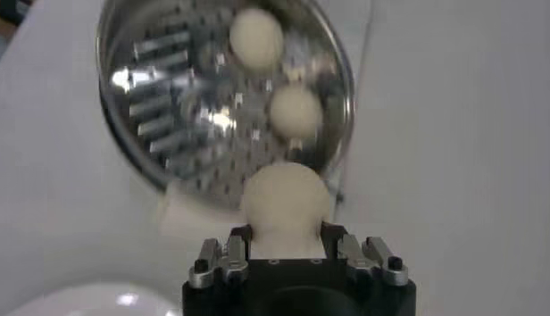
**Question:** Give an estimate of the distance between the point at (x=86, y=207) and the point at (x=240, y=83).
Options: 28 cm | 14 cm
**Answer:** 28 cm

**Question:** Determine whether the point at (x=204, y=80) is located at a distance greater than 20 cm from the camera.
Options: No | Yes
**Answer:** Yes

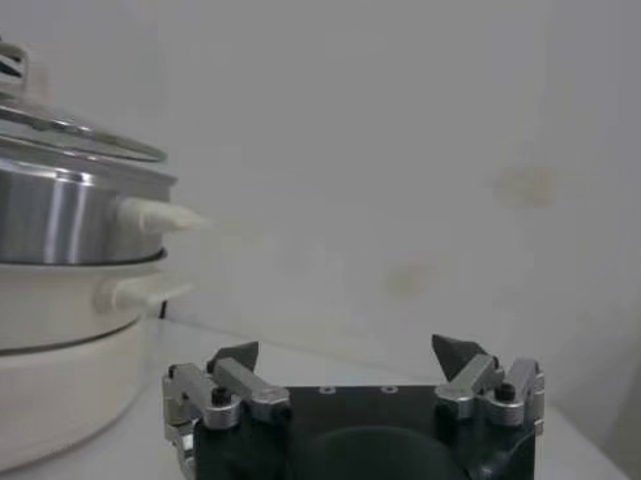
**Question:** Give an estimate of the distance between the point at (x=334, y=121) and the point at (x=366, y=94).
Options: 3 cm | 6 cm | 2 cm | 1 cm
**Answer:** 6 cm

**Question:** Determine whether the point at (x=461, y=420) is located at a distance greater than 20 cm from the camera.
Options: No | Yes
**Answer:** No

